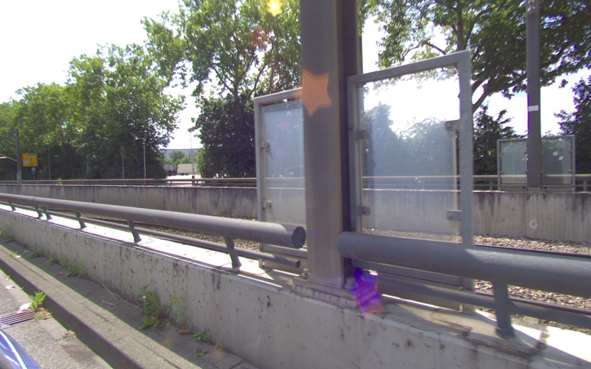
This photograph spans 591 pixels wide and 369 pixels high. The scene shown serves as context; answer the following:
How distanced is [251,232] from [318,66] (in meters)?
10.2

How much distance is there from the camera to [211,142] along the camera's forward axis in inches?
1271

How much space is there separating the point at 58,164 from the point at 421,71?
77332mm

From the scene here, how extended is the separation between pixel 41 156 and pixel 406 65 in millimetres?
86668

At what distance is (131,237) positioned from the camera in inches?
459

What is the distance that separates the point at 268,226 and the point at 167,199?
28.2 feet

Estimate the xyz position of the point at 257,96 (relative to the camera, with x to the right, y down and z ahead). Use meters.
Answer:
(-0.28, -0.62, 2.56)

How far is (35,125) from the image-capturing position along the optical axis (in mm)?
59041

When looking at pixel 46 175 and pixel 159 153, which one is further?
pixel 46 175

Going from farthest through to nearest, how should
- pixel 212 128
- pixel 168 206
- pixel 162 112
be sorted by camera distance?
pixel 162 112
pixel 212 128
pixel 168 206

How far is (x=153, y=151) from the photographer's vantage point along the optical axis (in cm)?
4498

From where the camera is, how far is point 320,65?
190 cm

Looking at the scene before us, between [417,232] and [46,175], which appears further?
[46,175]

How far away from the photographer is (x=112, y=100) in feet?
156

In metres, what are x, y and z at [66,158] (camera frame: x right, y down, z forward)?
(-39.20, -4.36, 60.83)

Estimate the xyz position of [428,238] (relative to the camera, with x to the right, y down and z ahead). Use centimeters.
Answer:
(343, 134, 915)

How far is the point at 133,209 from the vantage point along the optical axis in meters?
21.6

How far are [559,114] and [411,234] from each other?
40.8 ft

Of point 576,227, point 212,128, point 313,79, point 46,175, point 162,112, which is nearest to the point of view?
point 313,79

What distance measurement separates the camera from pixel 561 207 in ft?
26.6

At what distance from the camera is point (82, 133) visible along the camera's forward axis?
5121 centimetres

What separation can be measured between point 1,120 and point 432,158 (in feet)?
277

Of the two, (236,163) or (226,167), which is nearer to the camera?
(226,167)
